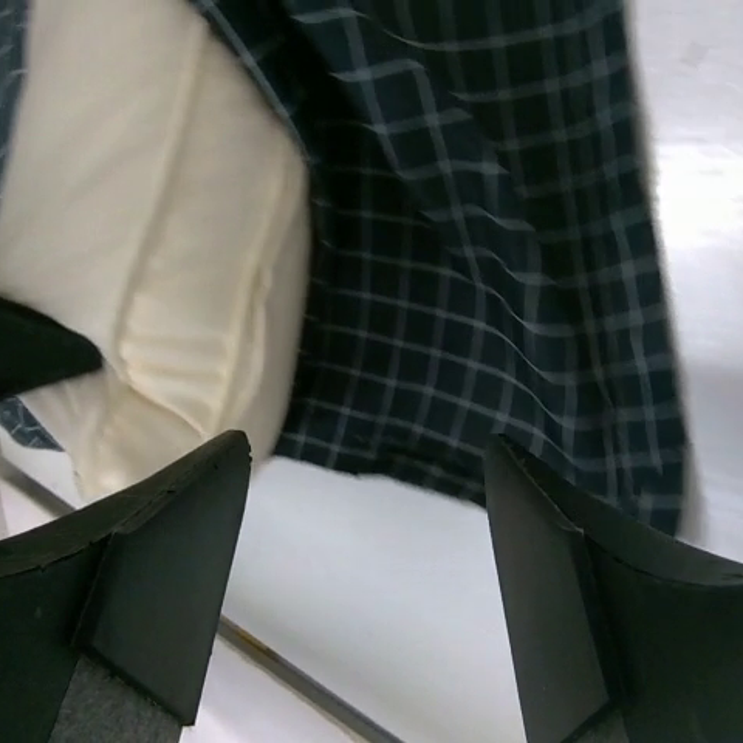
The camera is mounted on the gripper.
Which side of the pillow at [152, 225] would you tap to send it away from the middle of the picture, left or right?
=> right
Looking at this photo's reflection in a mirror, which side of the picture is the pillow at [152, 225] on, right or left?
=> right
